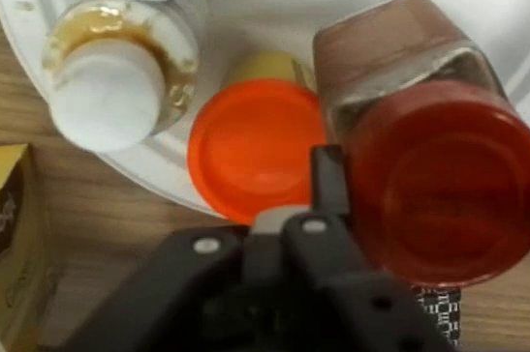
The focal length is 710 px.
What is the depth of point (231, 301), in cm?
11.4
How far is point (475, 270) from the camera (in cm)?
15.2
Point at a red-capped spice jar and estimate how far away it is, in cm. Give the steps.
Location: (446, 158)
Edges: (441, 81), (461, 285)
Apparent size = √((461 - 441)² + (285 - 81)²) = 205 px
Real size ≈ 4.4 cm
Depth = focal length × real size / apparent size = 710 × 4.4 / 205 = 15.2 cm
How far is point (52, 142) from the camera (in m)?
0.284
